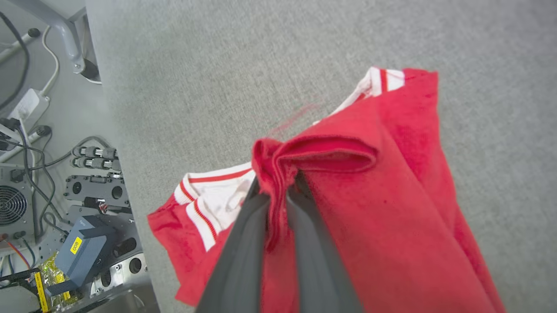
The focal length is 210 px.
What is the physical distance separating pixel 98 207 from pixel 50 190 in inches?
14.48

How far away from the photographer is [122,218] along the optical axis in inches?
17.05

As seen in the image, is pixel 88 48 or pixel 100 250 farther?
pixel 88 48

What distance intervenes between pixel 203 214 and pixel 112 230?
0.405 metres

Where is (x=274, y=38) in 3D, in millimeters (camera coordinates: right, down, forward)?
(-1, -85, 155)

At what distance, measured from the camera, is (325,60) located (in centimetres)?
14.3

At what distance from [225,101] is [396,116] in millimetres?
113

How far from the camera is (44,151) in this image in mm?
660

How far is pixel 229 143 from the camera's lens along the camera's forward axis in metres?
0.153

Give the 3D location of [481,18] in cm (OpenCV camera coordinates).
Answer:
(13.3, -8.9, 12.9)

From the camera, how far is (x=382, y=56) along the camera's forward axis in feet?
0.445

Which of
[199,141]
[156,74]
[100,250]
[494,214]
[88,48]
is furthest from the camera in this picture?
[88,48]

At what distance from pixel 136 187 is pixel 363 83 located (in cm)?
19.0

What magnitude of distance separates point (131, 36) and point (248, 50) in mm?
129

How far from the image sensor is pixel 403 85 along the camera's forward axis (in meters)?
0.110

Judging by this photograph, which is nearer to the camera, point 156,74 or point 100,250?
point 156,74

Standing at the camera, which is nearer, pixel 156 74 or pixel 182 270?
pixel 182 270

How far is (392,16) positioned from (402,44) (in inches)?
0.89

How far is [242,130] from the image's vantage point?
0.151m

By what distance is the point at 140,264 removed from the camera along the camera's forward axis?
0.401m

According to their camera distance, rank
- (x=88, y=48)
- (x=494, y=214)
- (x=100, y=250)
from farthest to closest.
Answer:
(x=88, y=48)
(x=100, y=250)
(x=494, y=214)

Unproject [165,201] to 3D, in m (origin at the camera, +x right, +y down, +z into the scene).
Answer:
(-0.087, 0.036, 0.166)

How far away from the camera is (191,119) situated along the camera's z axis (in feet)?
0.545
